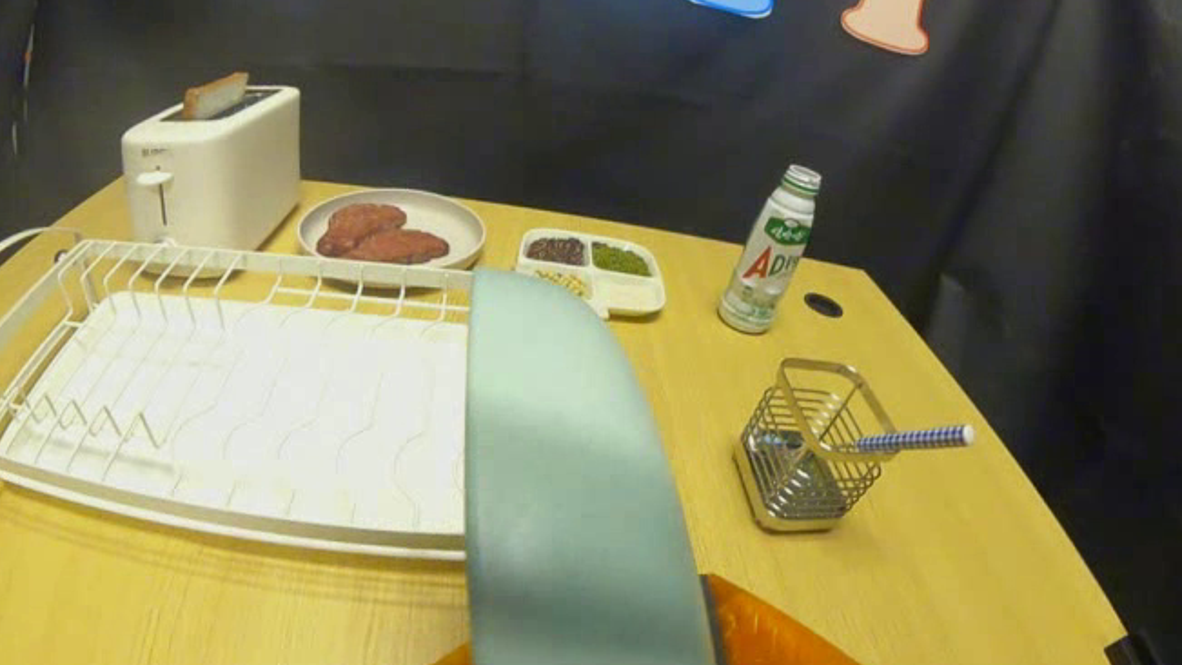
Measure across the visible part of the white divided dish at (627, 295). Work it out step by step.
Physical size ~ 16.8 cm
Opposite edges: (516, 262), (663, 286)
Size in the image = sqrt((663 - 516)**2 + (286 - 262)**2) = 149 px
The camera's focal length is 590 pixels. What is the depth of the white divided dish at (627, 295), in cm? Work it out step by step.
Depth = focal length * physical size / size in the image = 590 * 16.8 / 149 = 66.5 cm
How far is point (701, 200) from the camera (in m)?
0.958
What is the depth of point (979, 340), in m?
0.994
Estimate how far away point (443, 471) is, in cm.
37.7
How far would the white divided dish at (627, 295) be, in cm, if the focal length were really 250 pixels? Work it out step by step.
Depth = focal length * physical size / size in the image = 250 * 16.8 / 149 = 28.2 cm
